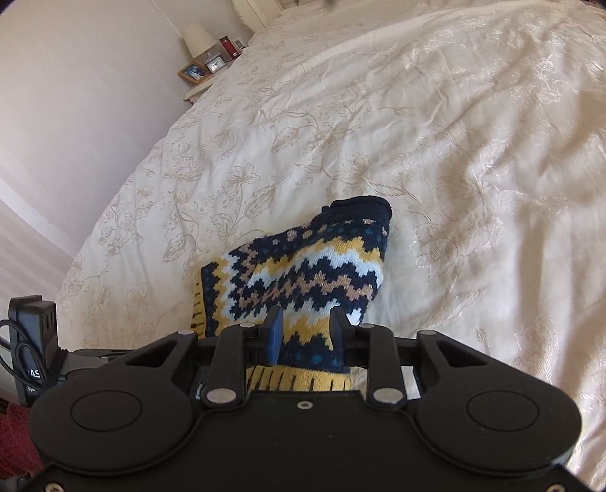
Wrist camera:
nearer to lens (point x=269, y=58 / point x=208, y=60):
Point x=269, y=58.
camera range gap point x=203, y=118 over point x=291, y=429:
0.675 meters.
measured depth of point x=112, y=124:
1.092 meters.
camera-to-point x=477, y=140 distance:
0.262 meters.
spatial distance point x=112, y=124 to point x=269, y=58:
0.924 meters.
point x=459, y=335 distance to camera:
0.179 meters.
